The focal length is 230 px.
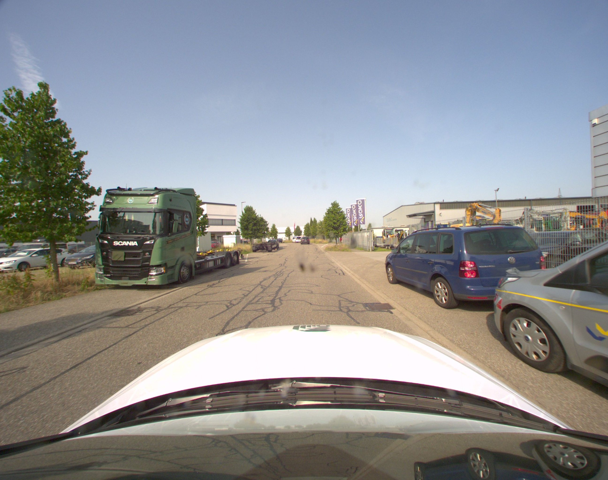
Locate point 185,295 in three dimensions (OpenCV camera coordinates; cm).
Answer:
(-370, 171, 687)

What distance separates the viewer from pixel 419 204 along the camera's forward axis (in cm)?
5517

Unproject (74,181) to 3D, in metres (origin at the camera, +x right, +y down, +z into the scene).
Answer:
(-7.63, -1.83, 7.41)

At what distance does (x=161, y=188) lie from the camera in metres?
9.10

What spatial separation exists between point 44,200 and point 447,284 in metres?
11.3

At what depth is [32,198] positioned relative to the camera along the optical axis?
6.71 meters

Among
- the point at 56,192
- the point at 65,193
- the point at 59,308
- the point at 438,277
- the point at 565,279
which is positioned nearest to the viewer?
the point at 565,279

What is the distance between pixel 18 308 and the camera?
573 cm

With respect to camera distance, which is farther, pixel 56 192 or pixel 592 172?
pixel 592 172

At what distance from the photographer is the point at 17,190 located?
6577mm

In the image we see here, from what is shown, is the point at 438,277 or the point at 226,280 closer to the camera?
the point at 438,277

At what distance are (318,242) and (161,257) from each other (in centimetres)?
4673

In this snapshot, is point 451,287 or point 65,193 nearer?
point 451,287

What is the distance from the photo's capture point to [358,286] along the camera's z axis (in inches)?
295

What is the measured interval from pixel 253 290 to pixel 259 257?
1444 centimetres

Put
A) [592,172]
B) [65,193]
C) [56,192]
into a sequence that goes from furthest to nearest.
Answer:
[592,172], [65,193], [56,192]

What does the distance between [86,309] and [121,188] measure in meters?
4.54

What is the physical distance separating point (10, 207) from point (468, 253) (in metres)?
11.3

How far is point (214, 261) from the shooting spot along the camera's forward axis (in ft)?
38.5

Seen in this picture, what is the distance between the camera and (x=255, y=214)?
3233cm

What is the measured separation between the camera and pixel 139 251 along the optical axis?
7.65m

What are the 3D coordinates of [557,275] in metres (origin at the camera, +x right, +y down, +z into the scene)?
(2.42, 0.35, 2.21)

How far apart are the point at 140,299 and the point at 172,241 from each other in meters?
2.28
